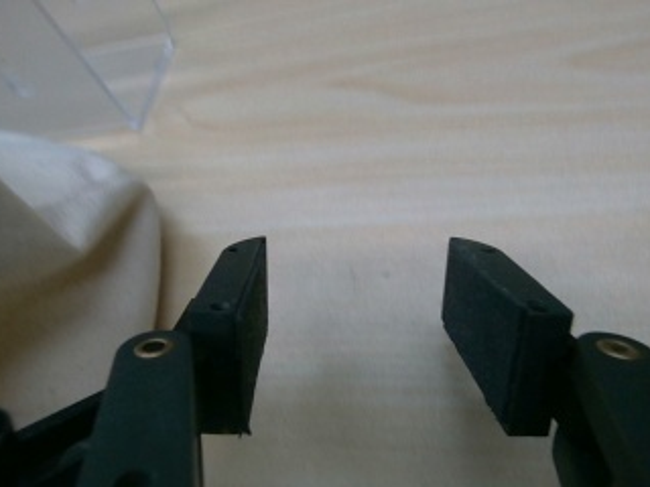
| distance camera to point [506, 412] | 7.3 centimeters |
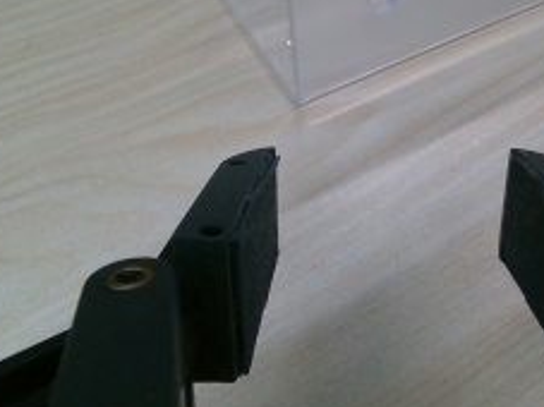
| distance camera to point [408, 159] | 15.1 centimeters |
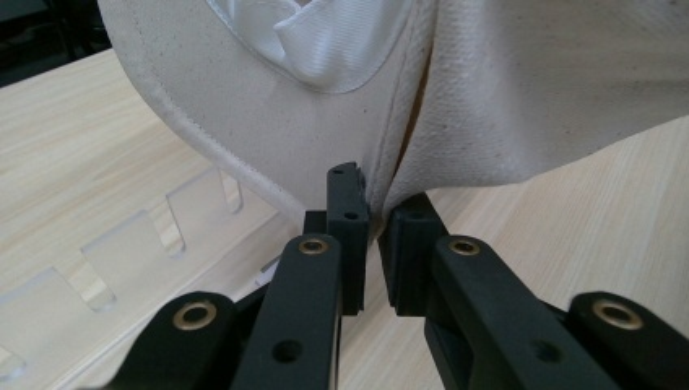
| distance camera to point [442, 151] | 8.4 centimeters |
